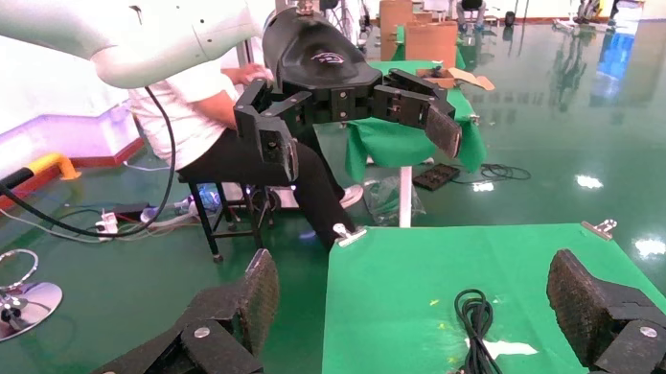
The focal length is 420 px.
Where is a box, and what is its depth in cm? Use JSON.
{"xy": [430, 38], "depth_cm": 313.2}
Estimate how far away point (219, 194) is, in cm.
190.6
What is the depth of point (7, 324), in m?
1.380
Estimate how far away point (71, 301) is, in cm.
151.7
